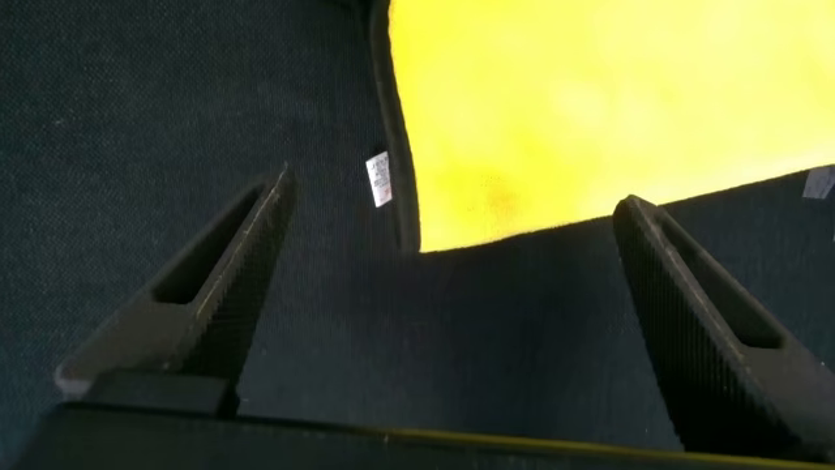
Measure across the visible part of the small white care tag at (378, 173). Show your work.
True size ≈ 2.4 cm
Endpoints: (376, 155), (382, 204)
Apparent size = sqrt((382 - 376)^2 + (204 - 155)^2) = 49 px
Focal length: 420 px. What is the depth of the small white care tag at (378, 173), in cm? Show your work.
Depth = focal length * true size / apparent size = 420 * 2.4 / 49 = 20.6 cm
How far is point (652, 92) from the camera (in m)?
0.210
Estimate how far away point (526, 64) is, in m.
0.199
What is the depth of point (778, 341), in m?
0.077
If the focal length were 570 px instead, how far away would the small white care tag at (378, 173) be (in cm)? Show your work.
Depth = focal length * true size / apparent size = 570 * 2.4 / 49 = 27.9 cm
